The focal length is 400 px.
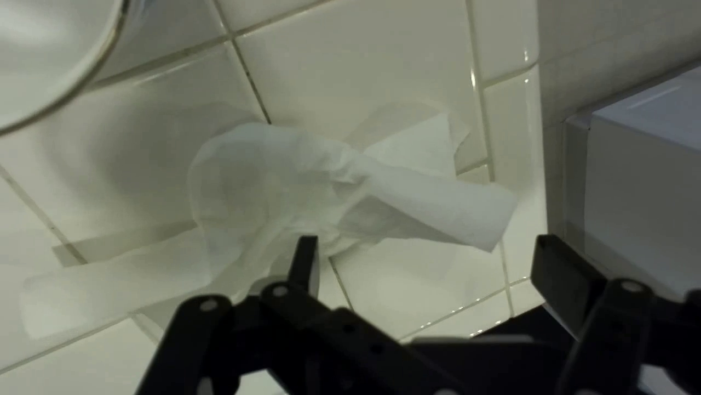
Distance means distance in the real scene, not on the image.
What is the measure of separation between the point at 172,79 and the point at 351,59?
8.0 centimetres

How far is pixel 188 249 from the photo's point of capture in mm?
194

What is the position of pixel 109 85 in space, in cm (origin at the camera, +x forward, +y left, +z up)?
(16.8, 10.2, 4.8)

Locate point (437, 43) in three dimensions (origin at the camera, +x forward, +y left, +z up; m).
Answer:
(0.197, -0.041, 0.077)

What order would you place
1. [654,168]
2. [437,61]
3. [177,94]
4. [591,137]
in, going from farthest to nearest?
[591,137] → [654,168] → [437,61] → [177,94]

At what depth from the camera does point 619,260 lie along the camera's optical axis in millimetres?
1438

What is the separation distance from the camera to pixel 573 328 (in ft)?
0.433

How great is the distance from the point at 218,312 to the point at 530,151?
20.8 centimetres

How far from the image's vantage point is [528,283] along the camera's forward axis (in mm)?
300

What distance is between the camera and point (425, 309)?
0.282 m

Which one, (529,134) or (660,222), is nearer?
(529,134)

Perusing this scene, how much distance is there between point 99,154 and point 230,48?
0.076 m

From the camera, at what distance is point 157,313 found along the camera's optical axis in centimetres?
22.4

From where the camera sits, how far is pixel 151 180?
0.625 feet

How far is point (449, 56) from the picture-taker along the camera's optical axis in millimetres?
202

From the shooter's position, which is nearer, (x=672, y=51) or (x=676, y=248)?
(x=676, y=248)

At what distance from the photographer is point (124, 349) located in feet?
0.754

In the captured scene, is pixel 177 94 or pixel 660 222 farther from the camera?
pixel 660 222

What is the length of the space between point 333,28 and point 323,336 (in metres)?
0.141

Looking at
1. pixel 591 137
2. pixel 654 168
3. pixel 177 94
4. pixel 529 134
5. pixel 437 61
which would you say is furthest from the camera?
pixel 591 137

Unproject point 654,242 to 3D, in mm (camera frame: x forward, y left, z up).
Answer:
(1248, -934, -130)

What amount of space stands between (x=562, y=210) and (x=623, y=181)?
0.364 m

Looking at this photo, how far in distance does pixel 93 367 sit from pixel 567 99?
4.988ft
